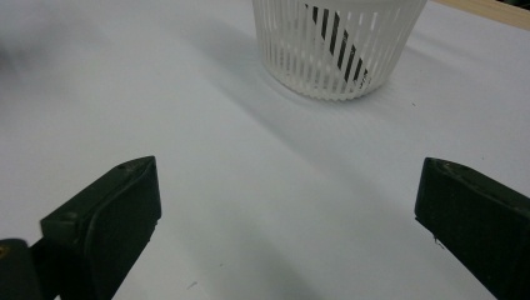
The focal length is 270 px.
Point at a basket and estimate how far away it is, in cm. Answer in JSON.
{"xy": [336, 53], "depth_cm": 19.0}
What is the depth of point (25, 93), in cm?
26.8
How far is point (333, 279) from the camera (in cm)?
15.5
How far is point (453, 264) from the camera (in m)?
0.156
